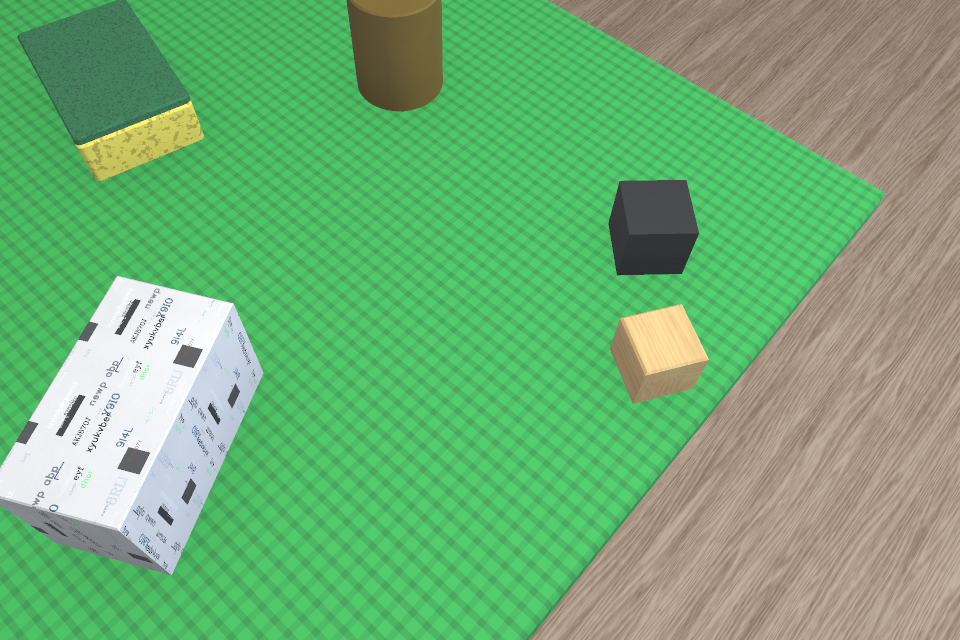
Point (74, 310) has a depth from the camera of 46 cm.
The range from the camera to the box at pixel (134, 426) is 35 cm.
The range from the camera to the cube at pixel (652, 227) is 46 cm.
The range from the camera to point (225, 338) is 38 cm.
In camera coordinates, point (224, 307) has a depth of 38 cm.
